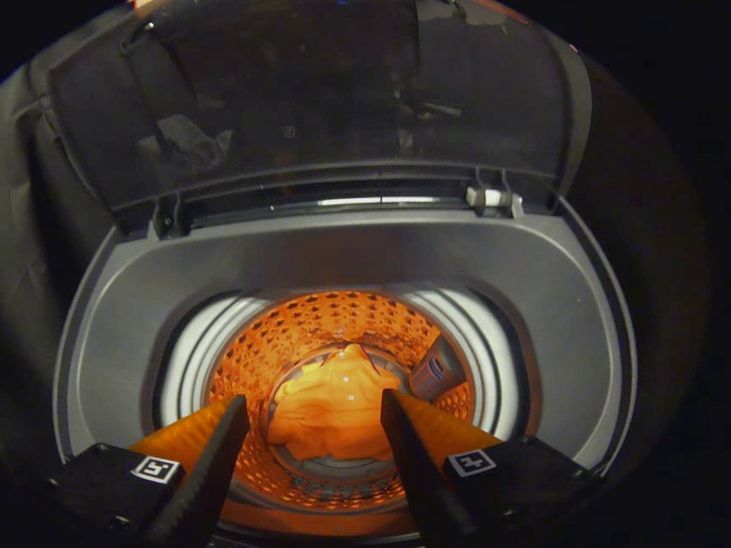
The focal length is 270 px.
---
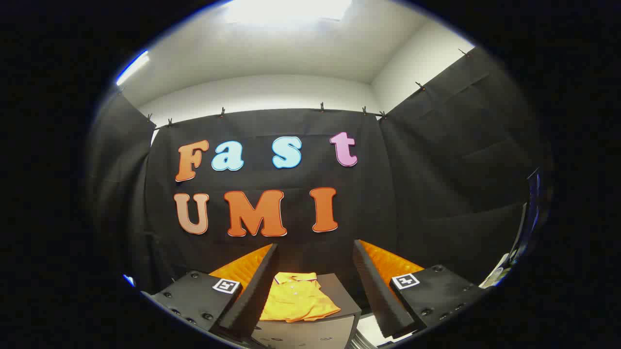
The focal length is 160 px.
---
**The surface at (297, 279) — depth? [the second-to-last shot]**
7.1 inches.

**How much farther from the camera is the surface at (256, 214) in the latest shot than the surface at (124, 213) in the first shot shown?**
29.5 inches.

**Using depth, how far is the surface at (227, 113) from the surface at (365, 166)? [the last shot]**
47.3 inches.

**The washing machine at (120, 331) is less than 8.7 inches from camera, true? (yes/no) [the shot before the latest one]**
Yes.

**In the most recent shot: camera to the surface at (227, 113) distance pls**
40.6 inches.

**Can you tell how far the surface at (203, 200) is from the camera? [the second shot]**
32.9 inches.

